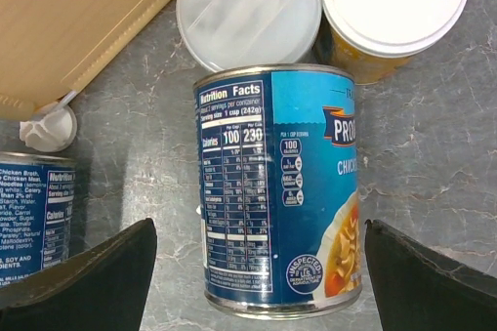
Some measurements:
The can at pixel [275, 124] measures 7.5 centimeters across.
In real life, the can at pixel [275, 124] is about 10.9 centimeters long.
